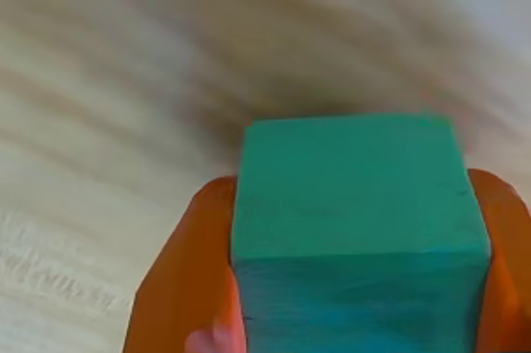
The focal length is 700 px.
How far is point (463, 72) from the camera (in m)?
0.142
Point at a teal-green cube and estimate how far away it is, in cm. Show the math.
Position in the image: (357, 229)
Endpoints: (232, 251), (488, 239)
Size in pixels = sqrt((488 - 232)^2 + (251 - 239)^2) = 256 px
True size ≈ 4.0 cm
Depth = focal length * true size / size in pixels = 700 * 4.0 / 256 = 10.9 cm
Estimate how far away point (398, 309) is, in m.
0.114
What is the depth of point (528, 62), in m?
0.141
